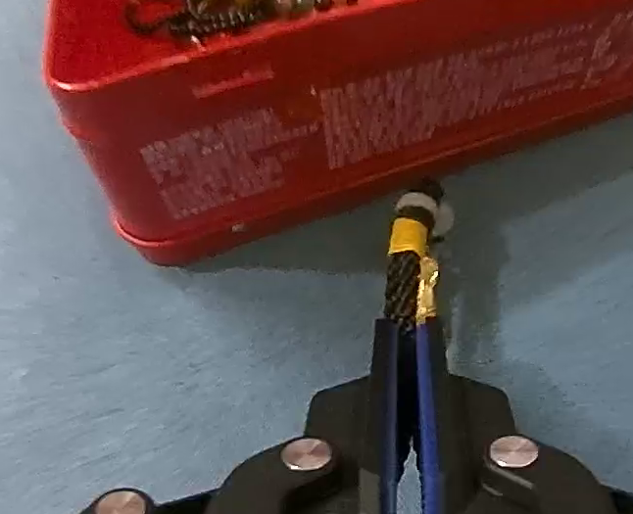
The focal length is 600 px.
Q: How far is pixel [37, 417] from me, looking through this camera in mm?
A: 147
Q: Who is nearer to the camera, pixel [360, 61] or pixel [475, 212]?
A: pixel [360, 61]
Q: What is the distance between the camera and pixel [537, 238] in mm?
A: 162
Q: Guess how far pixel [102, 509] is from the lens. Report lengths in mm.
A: 71
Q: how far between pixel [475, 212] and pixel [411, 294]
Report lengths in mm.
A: 48
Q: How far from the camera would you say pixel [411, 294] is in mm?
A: 133
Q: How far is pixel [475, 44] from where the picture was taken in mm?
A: 136
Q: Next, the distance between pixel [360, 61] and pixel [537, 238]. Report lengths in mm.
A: 73
